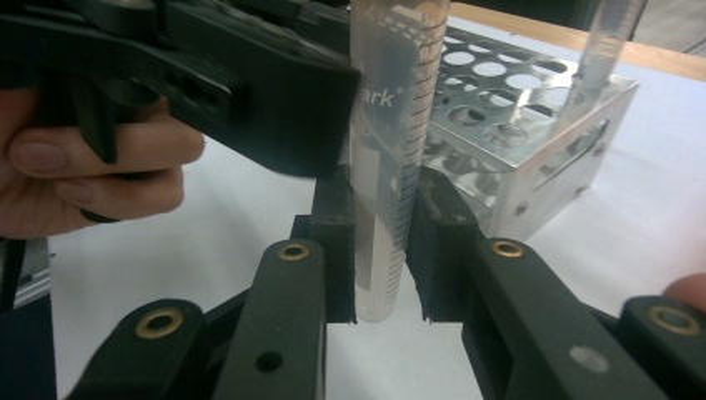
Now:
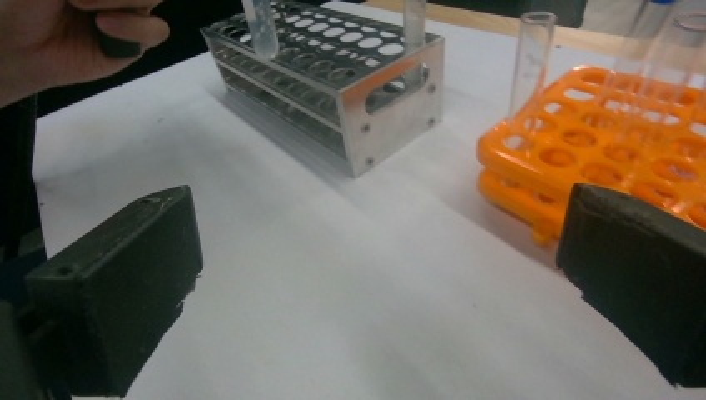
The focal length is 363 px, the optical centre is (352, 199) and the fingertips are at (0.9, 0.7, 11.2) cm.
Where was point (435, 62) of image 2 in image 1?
[616, 117]
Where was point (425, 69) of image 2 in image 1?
[602, 126]
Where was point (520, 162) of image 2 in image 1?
out of view
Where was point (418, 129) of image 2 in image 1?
[565, 200]
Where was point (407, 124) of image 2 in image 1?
[559, 196]
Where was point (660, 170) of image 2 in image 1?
out of view
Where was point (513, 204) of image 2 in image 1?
out of view
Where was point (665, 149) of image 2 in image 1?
out of view
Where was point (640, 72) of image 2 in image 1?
out of view
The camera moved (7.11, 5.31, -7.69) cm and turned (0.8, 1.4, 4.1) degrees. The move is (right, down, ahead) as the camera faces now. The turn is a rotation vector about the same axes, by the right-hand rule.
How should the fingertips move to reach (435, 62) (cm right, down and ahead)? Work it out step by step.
Match in image 1: (616, 117)
Lens distortion: small
With the camera's turn undone = (616, 117) rotated by (-0.8, -1.4, -4.1) degrees = (596, 106)
Parallax in x = 596 - 435 = 161 px
Pixels from centre = 596 - 352 = 244 px
Depth = (focal length * move right - pixels from centre * move ahead) / parallax = (363 * 7.11 - 244 * (-7.69)) / 161 = (2580.93 - (-1876.36)) / 161 = 4457.29 / 161 = 27.7 cm
Right of the camera = (x - centre x) * depth / focal length = (435 - 352) * 27.7 / 363 = 6.3 cm
Down from the camera = (y - centre y) * depth / focal length = (62 - 199) * 27.7 / 363 = -10.5 cm
Offset = (right, down, depth) - fingertips = (6.3, -10.5, 27.7) - (0.9, 0.7, 11.2) = (5.4, -11.2, 16.5) cm
Is that point where the fingertips would close? no
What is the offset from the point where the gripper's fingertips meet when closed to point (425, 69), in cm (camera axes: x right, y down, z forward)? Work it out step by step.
Match in image 1: (602, 126)
Lens distortion: small
With the camera's turn undone = (602, 126) rotated by (-0.8, -1.4, -4.1) degrees = (583, 115)
Parallax in x = 583 - 425 = 158 px
Pixels from centre = 583 - 352 = 231 px
Depth = (focal length * move right - pixels from centre * move ahead) / parallax = (363 * 7.11 - 231 * (-7.69)) / 158 = (2580.93 - (-1776.39)) / 158 = 4357.32 / 158 = 27.6 cm
Right of the camera = (x - centre x) * depth / focal length = (425 - 352) * 27.6 / 363 = 5.6 cm
Down from the camera = (y - centre y) * depth / focal length = (69 - 199) * 27.6 / 363 = -9.9 cm
Offset = (right, down, depth) - fingertips = (5.6, -9.9, 27.6) - (0.9, 0.7, 11.2) = (4.7, -10.6, 16.4) cm
Is that point where the fingertips would close? no
